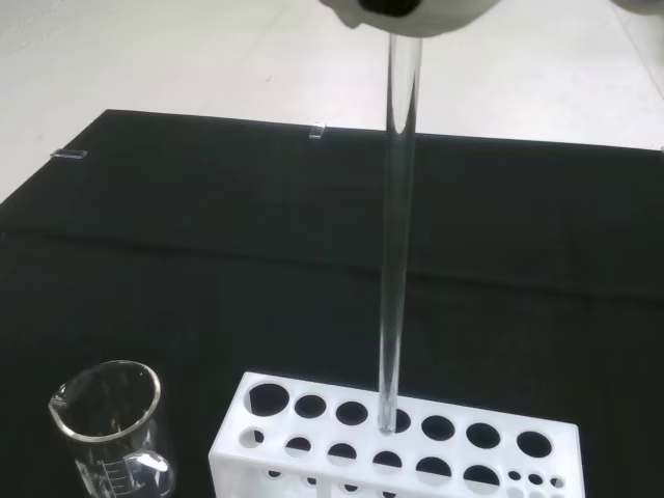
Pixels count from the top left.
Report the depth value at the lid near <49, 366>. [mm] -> No lid in view.
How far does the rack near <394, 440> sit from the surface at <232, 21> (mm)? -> 1178
